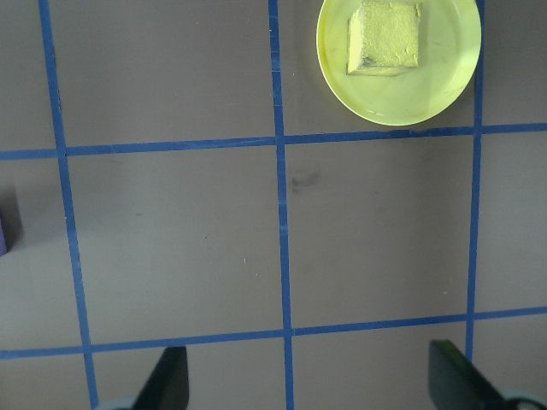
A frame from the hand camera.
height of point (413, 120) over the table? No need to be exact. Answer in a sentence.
Relative to the table, the height of point (413, 120) is 17 millimeters.
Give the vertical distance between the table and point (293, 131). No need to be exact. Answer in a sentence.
Measured up from the table, point (293, 131) is at 0 millimeters.
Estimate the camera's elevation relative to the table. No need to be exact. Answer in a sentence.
The lens's height over the table is 456 millimeters.
